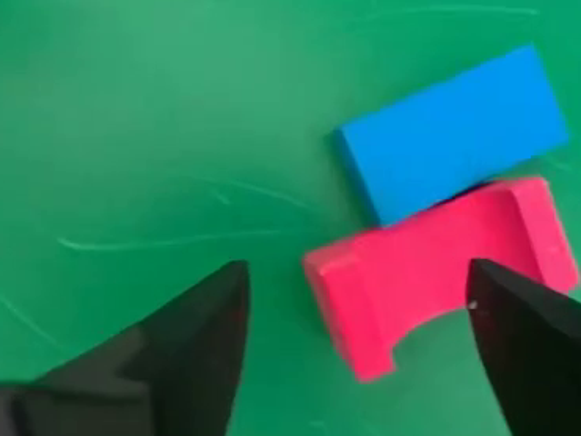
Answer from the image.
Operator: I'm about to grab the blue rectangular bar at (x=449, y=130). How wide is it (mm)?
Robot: 28
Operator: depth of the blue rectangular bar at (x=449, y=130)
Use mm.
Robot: 133
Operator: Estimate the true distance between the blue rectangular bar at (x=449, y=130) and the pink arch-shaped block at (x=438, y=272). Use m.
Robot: 0.037
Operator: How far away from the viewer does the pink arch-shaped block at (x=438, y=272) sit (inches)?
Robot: 5.2
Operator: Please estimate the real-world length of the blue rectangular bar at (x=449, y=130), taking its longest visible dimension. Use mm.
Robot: 60
